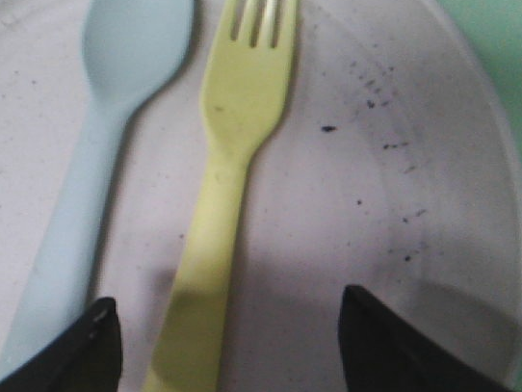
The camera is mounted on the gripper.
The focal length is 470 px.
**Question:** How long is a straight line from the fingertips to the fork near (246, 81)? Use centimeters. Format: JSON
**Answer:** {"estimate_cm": 6.9}

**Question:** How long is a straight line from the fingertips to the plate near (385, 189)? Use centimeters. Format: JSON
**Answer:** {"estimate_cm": 6.0}

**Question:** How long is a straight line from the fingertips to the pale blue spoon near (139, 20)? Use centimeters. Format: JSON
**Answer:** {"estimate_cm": 9.1}

